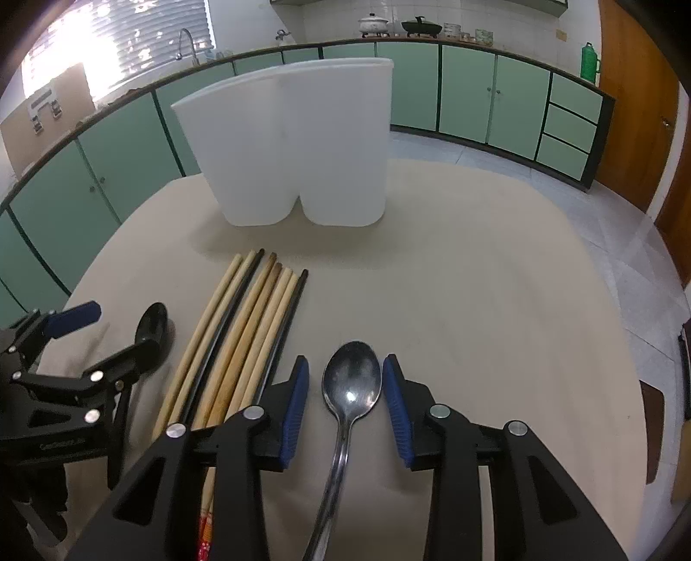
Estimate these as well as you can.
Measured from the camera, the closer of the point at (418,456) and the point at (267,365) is the point at (418,456).
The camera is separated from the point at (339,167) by 15.0cm.
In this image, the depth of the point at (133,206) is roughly 92.3cm.
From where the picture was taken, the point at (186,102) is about 10.6cm away.
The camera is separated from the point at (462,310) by 14.0cm.
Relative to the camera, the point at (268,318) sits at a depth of 14.5cm.
